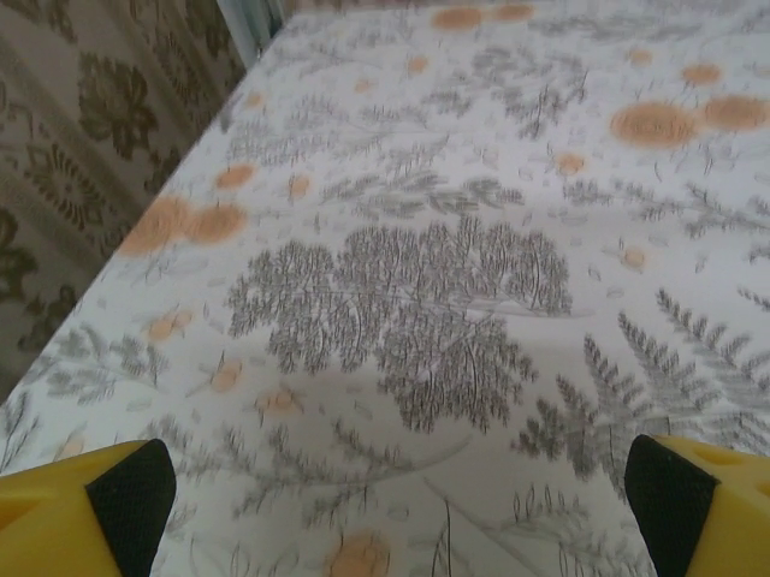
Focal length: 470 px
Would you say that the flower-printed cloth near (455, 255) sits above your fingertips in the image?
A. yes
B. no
A

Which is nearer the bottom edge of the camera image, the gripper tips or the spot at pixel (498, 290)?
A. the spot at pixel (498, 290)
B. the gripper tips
B

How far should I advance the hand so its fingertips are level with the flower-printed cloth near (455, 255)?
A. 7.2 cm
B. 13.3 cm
B

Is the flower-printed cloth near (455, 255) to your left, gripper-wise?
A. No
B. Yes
A

